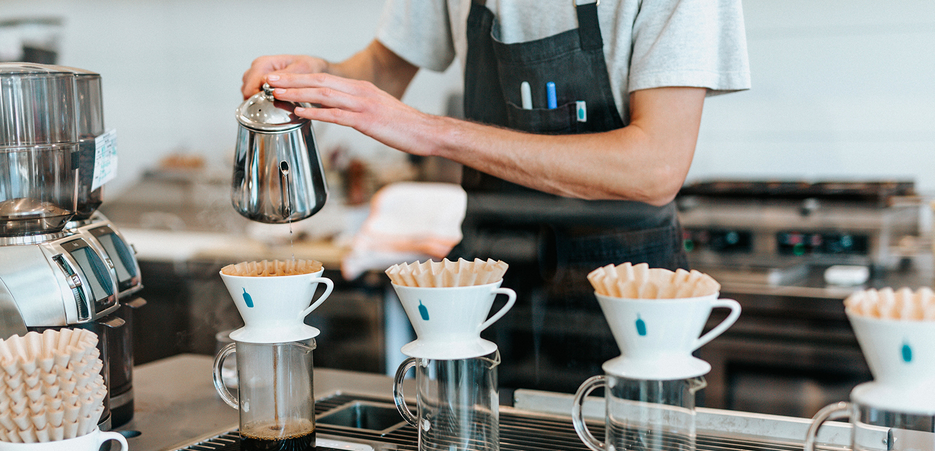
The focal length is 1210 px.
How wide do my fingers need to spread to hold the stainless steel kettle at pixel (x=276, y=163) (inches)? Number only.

3.7

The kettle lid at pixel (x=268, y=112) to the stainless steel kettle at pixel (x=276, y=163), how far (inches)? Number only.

2.2

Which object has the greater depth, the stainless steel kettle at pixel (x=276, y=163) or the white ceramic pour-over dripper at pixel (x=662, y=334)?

stainless steel kettle

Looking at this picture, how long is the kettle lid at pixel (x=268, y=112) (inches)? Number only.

3.0

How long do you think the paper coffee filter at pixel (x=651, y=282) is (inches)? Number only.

4.5

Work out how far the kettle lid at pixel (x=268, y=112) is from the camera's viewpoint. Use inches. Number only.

50.4

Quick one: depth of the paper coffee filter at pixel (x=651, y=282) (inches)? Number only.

40.7

